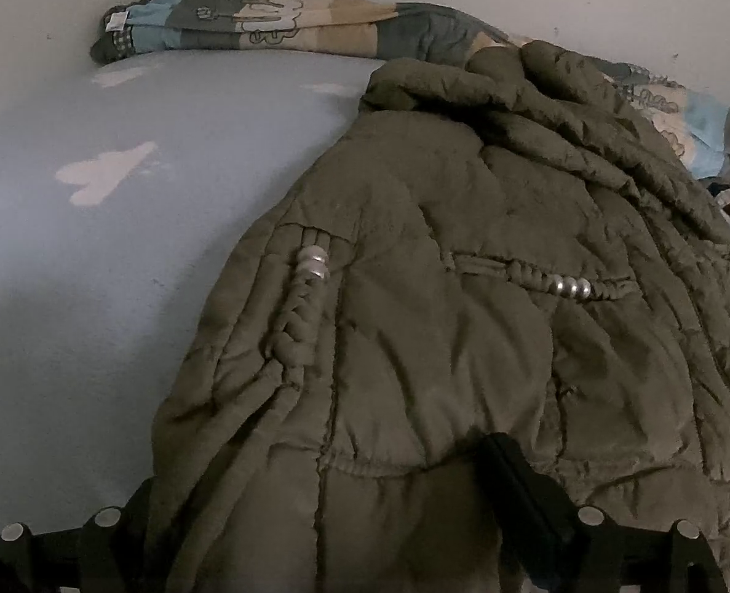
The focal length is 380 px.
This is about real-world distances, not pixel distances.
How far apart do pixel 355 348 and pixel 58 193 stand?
0.274 meters

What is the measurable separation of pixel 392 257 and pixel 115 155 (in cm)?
27.2

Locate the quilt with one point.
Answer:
[242,15]

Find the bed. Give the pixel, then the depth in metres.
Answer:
(45,306), 0.148 metres

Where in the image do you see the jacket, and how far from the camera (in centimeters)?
(476, 323), 13.7 centimeters

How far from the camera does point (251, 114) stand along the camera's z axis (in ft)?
1.109

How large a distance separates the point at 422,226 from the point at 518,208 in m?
0.074

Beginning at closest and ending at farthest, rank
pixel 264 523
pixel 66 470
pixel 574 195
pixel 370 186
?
pixel 264 523 → pixel 66 470 → pixel 370 186 → pixel 574 195

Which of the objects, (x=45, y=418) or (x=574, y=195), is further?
(x=574, y=195)

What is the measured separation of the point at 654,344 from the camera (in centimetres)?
14.8

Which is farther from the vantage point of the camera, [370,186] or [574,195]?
[574,195]

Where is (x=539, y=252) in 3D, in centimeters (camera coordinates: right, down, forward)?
(8.9, -2.4, 17.9)

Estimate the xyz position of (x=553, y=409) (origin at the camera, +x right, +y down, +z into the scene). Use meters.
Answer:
(0.071, 0.041, 0.125)

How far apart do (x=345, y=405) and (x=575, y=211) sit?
21.2cm

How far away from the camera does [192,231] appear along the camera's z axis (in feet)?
0.658

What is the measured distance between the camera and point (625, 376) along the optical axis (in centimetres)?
13.2

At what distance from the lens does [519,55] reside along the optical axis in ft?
1.234

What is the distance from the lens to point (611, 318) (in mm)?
159

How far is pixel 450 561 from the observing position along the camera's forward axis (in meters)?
0.079

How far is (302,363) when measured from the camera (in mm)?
109
